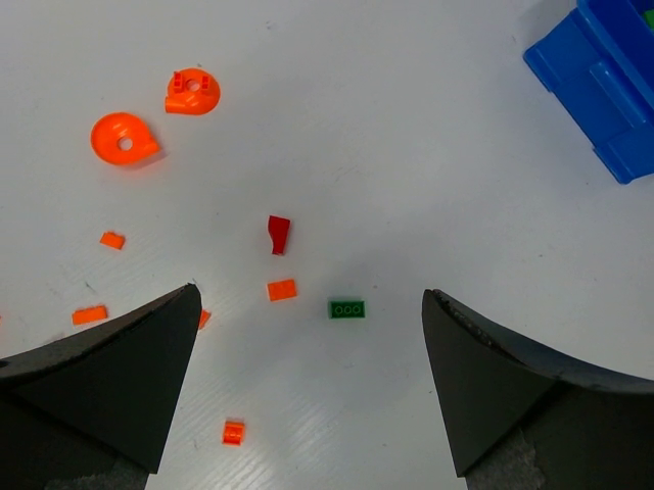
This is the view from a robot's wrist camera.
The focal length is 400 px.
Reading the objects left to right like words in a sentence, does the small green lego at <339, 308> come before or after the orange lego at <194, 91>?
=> After.
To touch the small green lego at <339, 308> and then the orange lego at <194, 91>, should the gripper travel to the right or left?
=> Left.
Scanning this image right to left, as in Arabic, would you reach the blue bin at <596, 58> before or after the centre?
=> Before.
